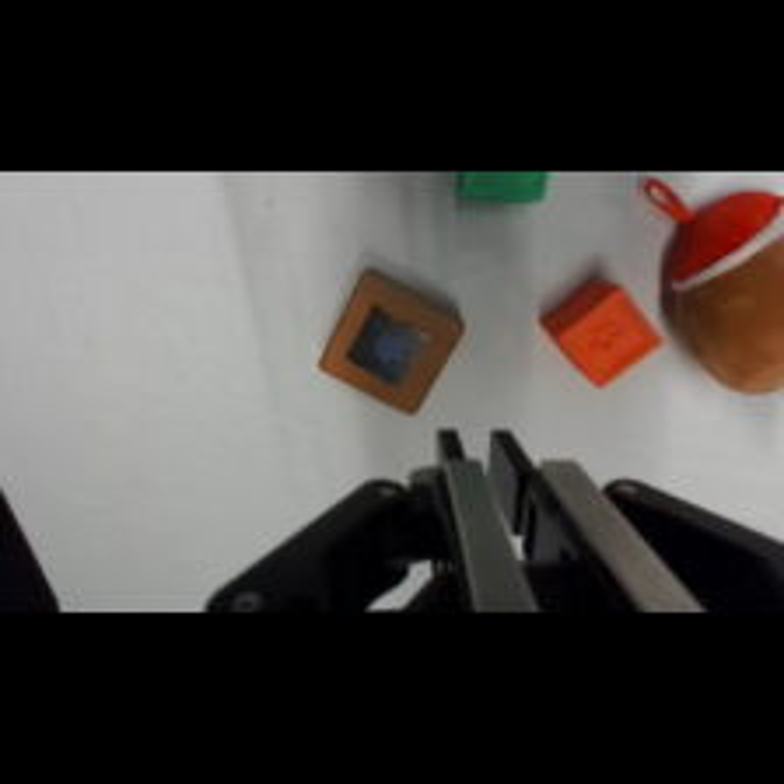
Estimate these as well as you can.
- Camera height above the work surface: 367 mm
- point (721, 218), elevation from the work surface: 26 mm
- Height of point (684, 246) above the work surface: 17 mm
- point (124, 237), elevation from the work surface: 0 mm
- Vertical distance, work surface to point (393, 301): 37 mm
